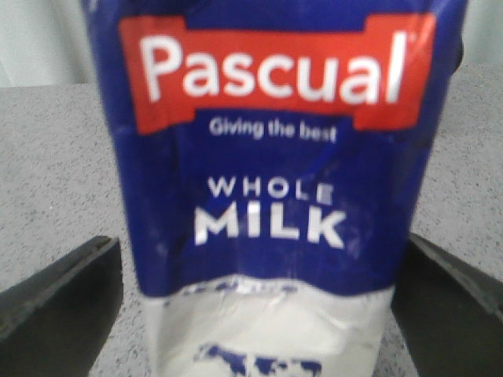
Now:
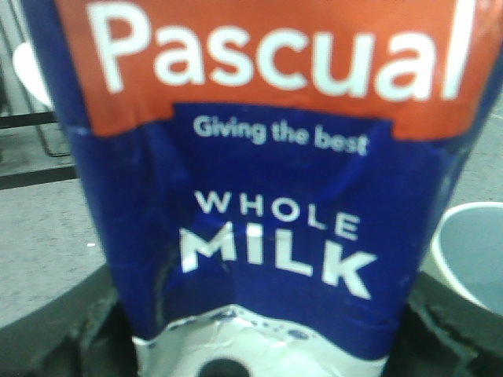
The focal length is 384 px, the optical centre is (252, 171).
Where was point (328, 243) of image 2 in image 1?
moved
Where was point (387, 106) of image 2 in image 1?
moved
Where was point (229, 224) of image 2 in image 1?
moved
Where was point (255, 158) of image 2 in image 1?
moved
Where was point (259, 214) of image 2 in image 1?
moved
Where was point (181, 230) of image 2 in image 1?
moved
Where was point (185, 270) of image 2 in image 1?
moved
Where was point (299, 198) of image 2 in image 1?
moved
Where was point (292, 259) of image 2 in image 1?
moved
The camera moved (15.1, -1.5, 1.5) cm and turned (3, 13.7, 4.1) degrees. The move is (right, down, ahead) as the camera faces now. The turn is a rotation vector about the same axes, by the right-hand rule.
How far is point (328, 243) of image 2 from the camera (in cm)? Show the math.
Match in image 1: it moved, so can't triangulate
Estimated depth ≈ 6.8 cm
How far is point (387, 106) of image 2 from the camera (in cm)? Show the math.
Match in image 1: it moved, so can't triangulate
Estimated depth ≈ 5.2 cm
